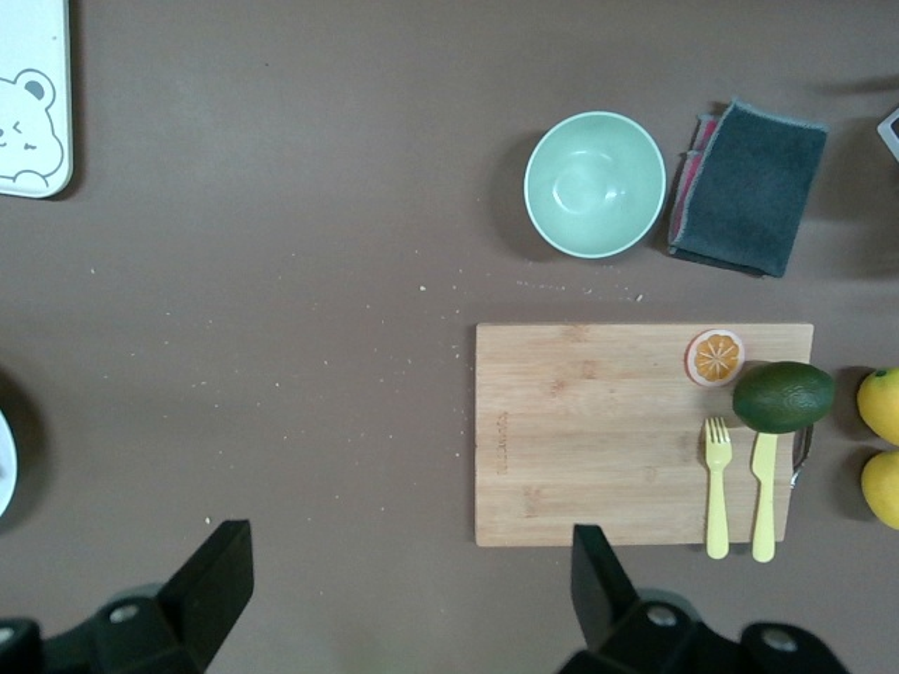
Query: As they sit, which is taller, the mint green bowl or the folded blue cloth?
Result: It's the mint green bowl.
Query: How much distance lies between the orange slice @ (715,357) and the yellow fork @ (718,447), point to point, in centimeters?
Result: approx 9.1 centimeters
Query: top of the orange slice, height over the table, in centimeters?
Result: It reaches 1.7 centimeters.
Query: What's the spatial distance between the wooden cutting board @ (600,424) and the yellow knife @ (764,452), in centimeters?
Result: About 17.2 centimeters apart.
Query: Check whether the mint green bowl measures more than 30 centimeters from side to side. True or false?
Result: False.
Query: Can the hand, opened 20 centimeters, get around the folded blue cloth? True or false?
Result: True.
